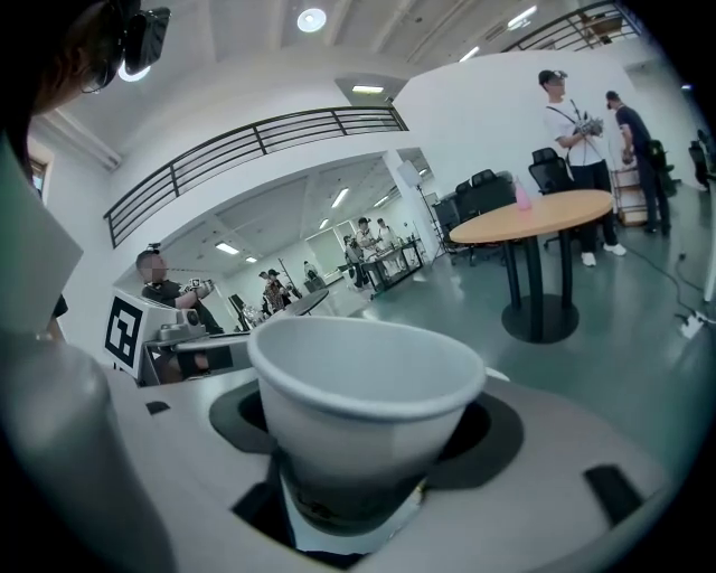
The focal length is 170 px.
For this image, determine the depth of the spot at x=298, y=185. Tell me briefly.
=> The spot at x=298, y=185 sits about 297 centimeters away.
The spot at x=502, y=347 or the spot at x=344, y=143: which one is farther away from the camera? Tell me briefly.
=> Looks like the spot at x=344, y=143.
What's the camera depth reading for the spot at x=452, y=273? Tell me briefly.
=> I'd estimate 224 centimeters.
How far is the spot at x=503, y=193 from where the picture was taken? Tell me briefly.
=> I'd estimate 164 centimeters.
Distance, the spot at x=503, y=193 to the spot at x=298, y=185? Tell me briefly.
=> Around 346 centimeters, point to point.
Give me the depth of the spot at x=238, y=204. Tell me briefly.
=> It's roughly 245 centimeters from the lens.
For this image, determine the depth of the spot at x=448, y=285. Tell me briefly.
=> The camera is 199 centimeters from the spot at x=448, y=285.
